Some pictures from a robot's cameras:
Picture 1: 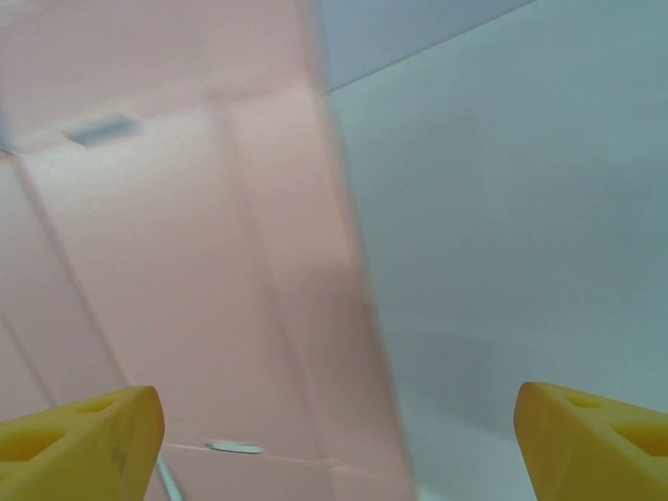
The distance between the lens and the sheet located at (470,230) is 34.4 cm.
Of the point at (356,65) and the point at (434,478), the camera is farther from the point at (356,65).
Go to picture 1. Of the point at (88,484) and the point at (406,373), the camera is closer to the point at (88,484).
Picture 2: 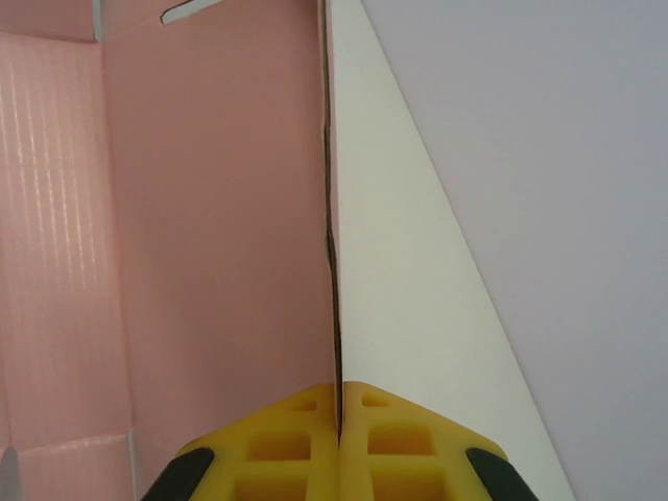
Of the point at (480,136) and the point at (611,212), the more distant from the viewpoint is the point at (480,136).
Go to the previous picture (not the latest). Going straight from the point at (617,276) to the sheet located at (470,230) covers 11.6 cm.
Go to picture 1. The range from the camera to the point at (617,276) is 25.1 cm.
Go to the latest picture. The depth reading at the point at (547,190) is 45.1 cm.
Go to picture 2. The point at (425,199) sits 49.6 cm from the camera.
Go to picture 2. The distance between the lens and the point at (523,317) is 50.9 cm.
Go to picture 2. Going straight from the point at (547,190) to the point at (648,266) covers 12.4 cm.
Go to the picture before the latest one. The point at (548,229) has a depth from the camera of 29.6 cm.
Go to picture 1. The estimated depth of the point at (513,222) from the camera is 31.9 cm.
